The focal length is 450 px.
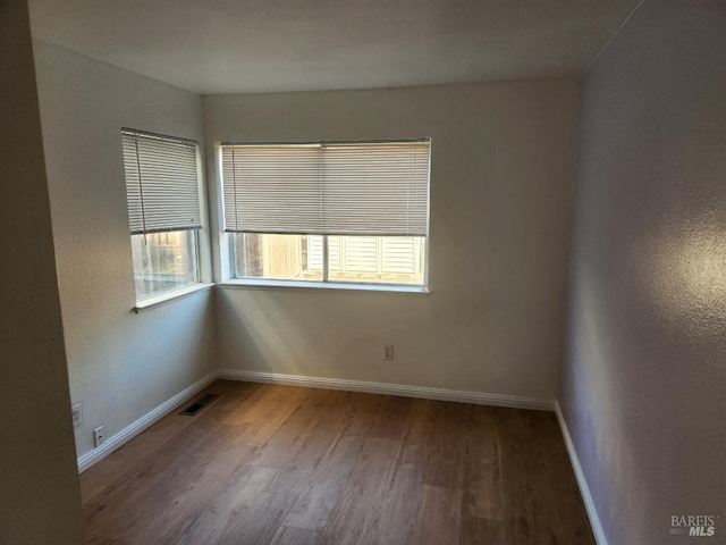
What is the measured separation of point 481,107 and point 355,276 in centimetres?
157

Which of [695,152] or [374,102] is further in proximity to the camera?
[374,102]

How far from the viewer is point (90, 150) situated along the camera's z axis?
2564mm

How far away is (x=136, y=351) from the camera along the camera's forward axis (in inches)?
118

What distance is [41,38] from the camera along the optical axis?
2221 millimetres

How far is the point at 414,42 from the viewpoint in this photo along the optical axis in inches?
89.7

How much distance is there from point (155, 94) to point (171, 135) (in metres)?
0.29

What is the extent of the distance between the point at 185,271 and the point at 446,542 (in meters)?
2.67

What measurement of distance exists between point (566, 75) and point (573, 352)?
5.77 feet

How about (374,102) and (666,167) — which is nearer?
(666,167)

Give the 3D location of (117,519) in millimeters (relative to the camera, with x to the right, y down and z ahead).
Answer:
(-1213, 1219, 2230)

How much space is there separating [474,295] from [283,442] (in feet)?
5.55

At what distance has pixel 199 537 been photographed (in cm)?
211

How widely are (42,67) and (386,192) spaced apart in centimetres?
217

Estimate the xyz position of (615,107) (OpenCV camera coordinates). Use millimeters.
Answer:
(1168, -764, 2090)

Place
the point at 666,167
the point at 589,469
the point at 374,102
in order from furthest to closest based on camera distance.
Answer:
the point at 374,102 > the point at 589,469 > the point at 666,167

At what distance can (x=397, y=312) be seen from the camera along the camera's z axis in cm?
353

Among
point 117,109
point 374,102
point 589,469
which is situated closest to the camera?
point 589,469

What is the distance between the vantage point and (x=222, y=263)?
3809mm

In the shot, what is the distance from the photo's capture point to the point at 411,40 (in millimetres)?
2246

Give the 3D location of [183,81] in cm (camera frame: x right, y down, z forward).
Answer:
(-123, -131, 310)

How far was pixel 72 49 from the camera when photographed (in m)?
2.41

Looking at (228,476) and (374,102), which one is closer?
(228,476)
